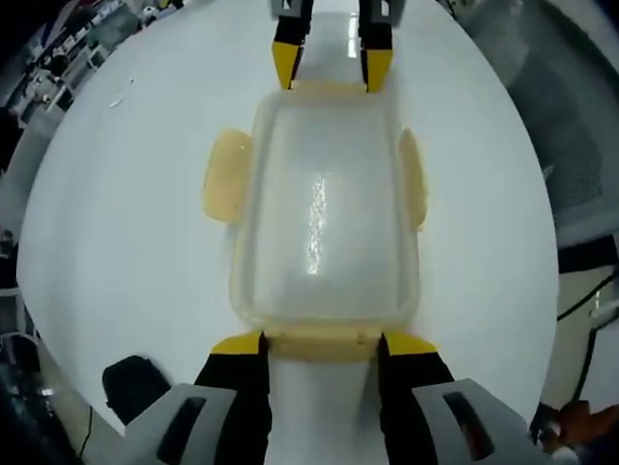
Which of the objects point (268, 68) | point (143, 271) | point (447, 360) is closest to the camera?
point (447, 360)

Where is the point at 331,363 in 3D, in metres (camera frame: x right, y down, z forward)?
(0.012, 0.079, 0.122)

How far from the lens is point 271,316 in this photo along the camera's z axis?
0.128 metres

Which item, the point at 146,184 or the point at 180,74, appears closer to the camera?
the point at 146,184

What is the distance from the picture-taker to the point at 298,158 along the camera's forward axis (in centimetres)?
15.6

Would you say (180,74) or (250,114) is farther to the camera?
(180,74)

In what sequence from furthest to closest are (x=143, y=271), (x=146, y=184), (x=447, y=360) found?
(x=146, y=184), (x=143, y=271), (x=447, y=360)

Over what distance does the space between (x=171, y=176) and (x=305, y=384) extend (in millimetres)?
192

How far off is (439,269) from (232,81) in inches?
10.19

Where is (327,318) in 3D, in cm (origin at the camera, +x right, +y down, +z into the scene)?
(1.0, 4.9, 12.5)

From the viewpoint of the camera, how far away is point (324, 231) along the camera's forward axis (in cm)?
14.0

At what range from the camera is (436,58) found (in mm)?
184

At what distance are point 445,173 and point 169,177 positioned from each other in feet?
0.746

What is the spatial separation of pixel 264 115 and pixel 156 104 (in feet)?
0.586

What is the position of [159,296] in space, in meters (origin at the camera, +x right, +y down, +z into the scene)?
(-0.117, 0.050, 0.145)

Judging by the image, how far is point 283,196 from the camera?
5.85 inches

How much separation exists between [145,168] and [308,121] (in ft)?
0.549

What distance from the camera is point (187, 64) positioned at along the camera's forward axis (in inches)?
9.10

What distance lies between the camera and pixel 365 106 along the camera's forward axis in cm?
16.7

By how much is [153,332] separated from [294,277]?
0.414ft

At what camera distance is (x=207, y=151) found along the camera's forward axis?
17.3 cm

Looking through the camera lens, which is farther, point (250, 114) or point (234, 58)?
point (234, 58)

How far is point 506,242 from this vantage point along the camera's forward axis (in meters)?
0.126
